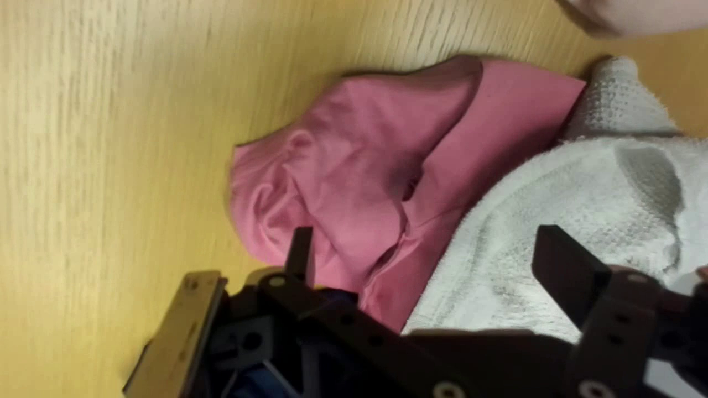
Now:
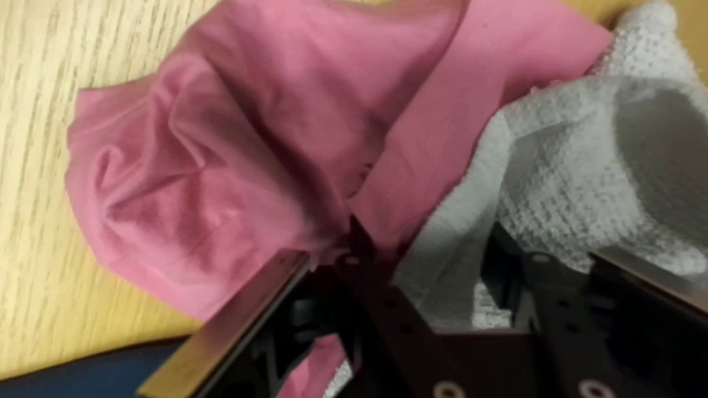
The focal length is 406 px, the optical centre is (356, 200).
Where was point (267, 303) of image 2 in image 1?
on the gripper
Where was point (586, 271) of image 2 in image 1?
moved
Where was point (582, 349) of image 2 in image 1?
on the gripper
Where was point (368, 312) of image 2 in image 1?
on the gripper
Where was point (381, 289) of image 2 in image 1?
on the gripper
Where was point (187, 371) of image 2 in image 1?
on the gripper
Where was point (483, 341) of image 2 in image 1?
on the gripper
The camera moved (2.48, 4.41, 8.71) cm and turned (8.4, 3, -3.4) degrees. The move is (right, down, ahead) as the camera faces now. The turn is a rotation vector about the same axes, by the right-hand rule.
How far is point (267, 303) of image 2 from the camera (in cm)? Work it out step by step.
Same point in image 1: it moves with the camera, so can't triangulate
Depth: about 10.1 cm
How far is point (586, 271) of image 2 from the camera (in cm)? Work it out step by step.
Same point in image 1: it moved, so can't triangulate
Depth: about 14.6 cm
